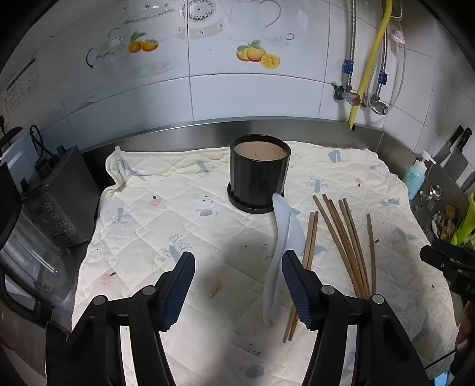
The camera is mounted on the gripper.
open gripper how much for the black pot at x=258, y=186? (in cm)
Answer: approximately 9 centimetres
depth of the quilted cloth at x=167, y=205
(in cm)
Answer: approximately 34 centimetres
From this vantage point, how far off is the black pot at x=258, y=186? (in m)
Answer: approximately 0.30 metres
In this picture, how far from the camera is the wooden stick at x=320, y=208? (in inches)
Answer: approximately 13 inches
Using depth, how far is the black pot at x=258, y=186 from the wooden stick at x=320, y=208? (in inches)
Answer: approximately 6 inches
